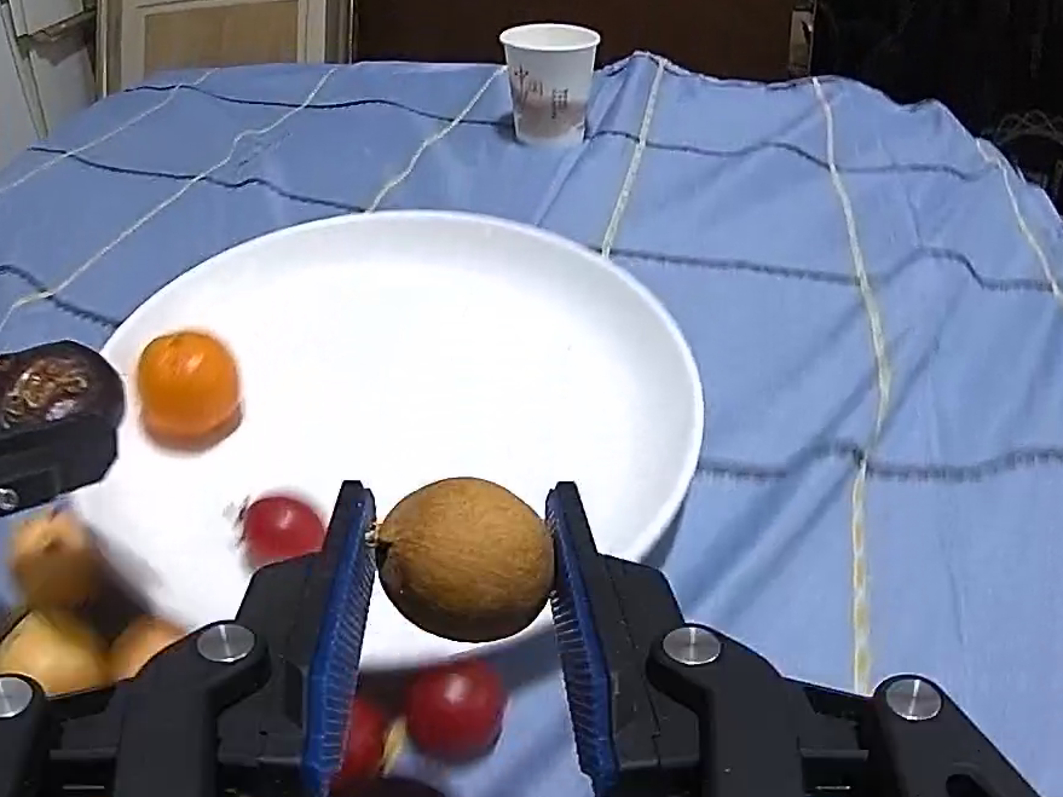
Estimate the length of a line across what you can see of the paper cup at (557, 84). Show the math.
Actual span ≈ 5.8 cm
Opposite edges: (509, 84), (589, 84)
Span in pixels = 589 − 509 = 80 px
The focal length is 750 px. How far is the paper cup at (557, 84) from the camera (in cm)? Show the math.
Depth = focal length × actual span ÷ span in pixels = 750 × 5.8 ÷ 80 = 54.4 cm
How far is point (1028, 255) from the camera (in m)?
0.392
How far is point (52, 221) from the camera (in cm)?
49.1
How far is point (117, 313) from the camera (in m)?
0.398
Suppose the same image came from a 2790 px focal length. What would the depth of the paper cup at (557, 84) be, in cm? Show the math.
Depth = focal length × actual span ÷ span in pixels = 2790 × 5.8 ÷ 80 = 202.3 cm
